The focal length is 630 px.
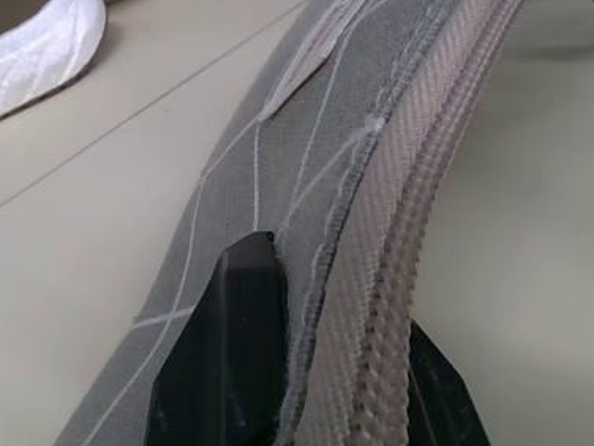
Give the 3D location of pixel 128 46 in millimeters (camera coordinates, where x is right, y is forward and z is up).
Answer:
(-97, 352, 102)

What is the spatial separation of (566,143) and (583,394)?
7.5cm

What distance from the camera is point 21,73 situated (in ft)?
1.03

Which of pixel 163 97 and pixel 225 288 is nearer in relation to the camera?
pixel 225 288

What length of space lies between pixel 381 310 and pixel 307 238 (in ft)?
0.04

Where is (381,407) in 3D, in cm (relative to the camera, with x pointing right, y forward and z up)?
(0.8, 6.2, -1.8)

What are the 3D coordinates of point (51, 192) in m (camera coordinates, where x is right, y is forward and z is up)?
(-0.101, 0.247, 0.013)

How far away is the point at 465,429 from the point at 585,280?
8.1 centimetres

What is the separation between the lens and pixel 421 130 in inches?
2.93

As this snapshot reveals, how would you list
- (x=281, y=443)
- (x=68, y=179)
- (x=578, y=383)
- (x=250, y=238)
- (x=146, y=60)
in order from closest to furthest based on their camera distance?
(x=281, y=443) < (x=250, y=238) < (x=578, y=383) < (x=68, y=179) < (x=146, y=60)

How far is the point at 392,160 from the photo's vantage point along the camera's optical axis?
0.237 ft

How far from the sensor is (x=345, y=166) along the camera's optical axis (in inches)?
2.99

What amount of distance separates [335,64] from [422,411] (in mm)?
68

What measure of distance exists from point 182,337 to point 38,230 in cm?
17.8

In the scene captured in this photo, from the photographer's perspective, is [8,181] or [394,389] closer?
[394,389]

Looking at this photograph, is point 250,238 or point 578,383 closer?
point 250,238

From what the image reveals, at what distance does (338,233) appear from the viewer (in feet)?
0.23

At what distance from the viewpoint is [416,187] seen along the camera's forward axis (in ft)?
0.24

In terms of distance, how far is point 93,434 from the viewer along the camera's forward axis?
11.7 centimetres

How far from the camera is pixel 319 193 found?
7.9 centimetres

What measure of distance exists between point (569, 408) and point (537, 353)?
0.01m

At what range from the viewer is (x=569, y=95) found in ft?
0.60

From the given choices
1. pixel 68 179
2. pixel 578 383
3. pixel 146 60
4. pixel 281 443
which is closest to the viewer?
pixel 281 443
